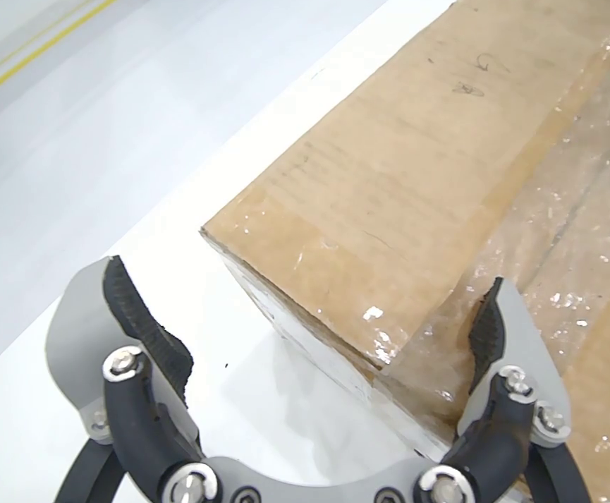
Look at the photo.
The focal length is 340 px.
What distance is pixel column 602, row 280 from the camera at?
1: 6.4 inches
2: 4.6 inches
2
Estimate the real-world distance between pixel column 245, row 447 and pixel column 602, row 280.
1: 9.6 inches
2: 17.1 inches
1
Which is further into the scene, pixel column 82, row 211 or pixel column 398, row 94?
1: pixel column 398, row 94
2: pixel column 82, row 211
2
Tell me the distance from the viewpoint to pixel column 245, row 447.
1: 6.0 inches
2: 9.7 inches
2
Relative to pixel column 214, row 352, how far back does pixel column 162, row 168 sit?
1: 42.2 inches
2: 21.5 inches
1
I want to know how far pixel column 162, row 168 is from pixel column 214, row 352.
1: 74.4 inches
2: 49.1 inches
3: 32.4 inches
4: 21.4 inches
2
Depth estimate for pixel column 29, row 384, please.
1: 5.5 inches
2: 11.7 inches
2
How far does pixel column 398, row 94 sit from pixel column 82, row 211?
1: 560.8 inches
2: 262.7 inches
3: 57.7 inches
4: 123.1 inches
3
